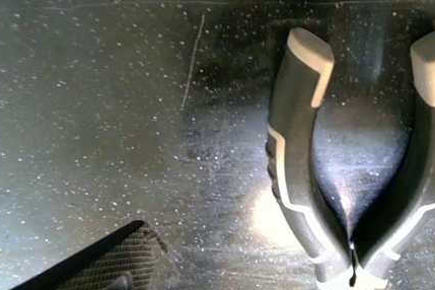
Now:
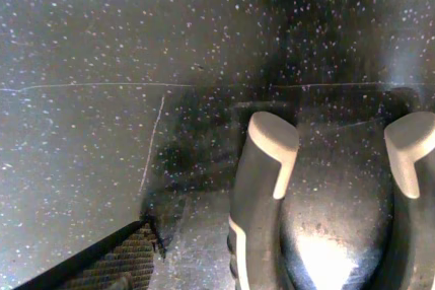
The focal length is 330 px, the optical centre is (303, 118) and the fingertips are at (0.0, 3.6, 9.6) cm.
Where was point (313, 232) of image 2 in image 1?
[339, 144]
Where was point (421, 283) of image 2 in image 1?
out of view
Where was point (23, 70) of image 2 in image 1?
out of view
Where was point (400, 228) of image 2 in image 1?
[419, 137]
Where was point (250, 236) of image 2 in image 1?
[289, 142]
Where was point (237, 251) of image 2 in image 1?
[277, 156]
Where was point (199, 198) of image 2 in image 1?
[236, 112]
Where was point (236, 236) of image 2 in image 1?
[276, 142]
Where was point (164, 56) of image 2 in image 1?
out of view
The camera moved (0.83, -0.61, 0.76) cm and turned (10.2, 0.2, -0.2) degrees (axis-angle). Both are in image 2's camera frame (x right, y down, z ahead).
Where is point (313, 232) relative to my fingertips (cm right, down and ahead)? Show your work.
In image 1: (339, 144)
Lens distortion: small
With the camera's turn undone = (339, 144) rotated by (-10.2, -0.2, 0.2) degrees = (339, 205)
Shift in y = 205 - 232 = -27 px
Pixels from centre = 205 - 118 = 87 px
Depth = (focal length * move down - pixels from centre * move ahead) / shift = (330 * (-0.61) - 87 * 0.76) / (-27) = (-201.3 - 66.12) / (-27) = -267.42 / (-27) = 9.9 cm
Right of the camera = (x - centre x) * depth / focal length = (313 - 303) * 9.9 / 330 = 0.3 cm
Down from the camera = (y - centre y) * depth / focal length = (232 - 118) * 9.9 / 330 = 3.4 cm
From the fingertips = (right, down, depth) - fingertips = (0.3, 3.4, 9.9) - (0.0, 3.6, 9.6) = (0.3, -0.2, 0.3) cm
Between the fingers? yes
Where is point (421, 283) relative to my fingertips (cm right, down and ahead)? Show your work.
In image 1: out of view, so can't triangulate
Estimated depth: about 8.6 cm
Right of the camera = (x - centre x) * depth / focal length = (421 - 303) * 8.6 / 330 = 3.1 cm
Down from the camera = (y - centre y) * depth / focal length = (283 - 118) * 8.6 / 330 = 4.3 cm
From the fingertips = (right, down, depth) - fingertips = (3.1, 4.3, 8.6) - (0.0, 3.6, 9.6) = (3.1, 0.7, -1.0) cm
Between the fingers? maybe
